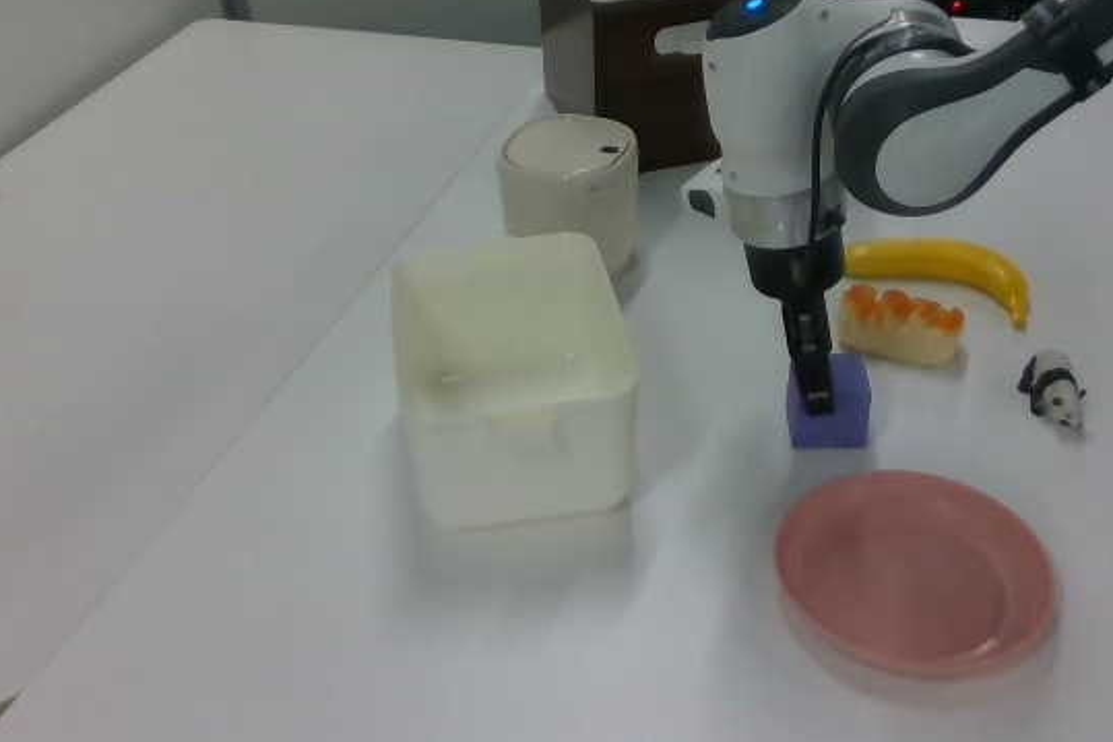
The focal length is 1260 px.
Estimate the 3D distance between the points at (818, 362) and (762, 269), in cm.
8.3
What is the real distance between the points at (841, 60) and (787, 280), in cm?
17.4
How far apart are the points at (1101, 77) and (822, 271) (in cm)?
24.9
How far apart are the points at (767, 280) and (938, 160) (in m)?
0.209
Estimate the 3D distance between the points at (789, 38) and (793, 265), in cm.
18.4
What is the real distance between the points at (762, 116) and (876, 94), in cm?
9.2
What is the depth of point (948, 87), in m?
0.762
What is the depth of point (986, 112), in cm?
76.4
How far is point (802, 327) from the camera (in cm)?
97.0
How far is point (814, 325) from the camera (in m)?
0.968
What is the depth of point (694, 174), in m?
0.989
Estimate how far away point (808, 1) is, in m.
0.837
